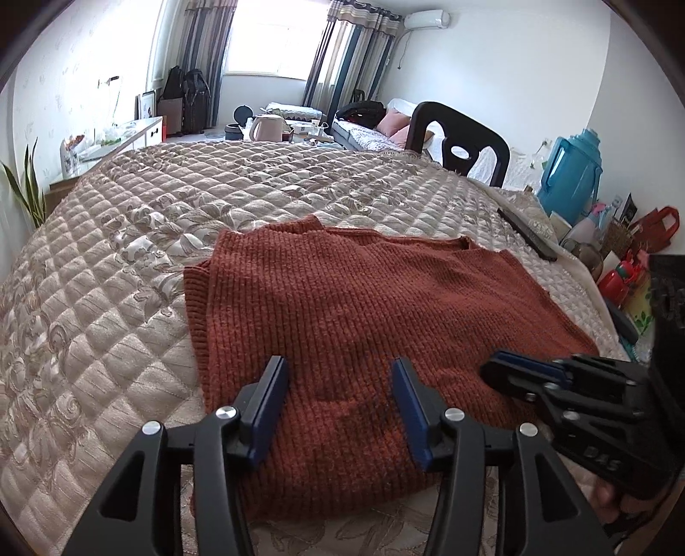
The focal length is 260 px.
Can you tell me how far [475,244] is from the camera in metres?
0.27

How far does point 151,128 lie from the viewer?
1492 millimetres

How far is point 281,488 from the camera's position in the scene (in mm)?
75

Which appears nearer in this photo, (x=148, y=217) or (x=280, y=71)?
(x=148, y=217)

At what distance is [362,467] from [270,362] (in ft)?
0.19

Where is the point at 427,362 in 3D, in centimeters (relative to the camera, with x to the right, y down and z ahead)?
(4.6, 3.5, 12.9)

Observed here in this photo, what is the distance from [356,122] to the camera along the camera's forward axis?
2.70 m

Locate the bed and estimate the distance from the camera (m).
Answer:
(128,265), 0.148 m

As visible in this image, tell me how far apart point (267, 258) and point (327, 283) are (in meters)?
0.04

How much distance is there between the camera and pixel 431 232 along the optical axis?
0.29 metres

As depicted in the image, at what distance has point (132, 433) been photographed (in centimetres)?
8.3

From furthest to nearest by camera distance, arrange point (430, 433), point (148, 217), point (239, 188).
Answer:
point (239, 188), point (148, 217), point (430, 433)

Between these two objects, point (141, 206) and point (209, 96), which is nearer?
point (141, 206)

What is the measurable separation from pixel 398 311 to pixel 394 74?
432.5 cm

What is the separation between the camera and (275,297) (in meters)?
0.14

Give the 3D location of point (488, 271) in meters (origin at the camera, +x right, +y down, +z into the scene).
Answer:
(0.146, -0.022, 0.228)

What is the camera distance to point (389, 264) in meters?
0.19

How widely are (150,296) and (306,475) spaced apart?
0.14 m
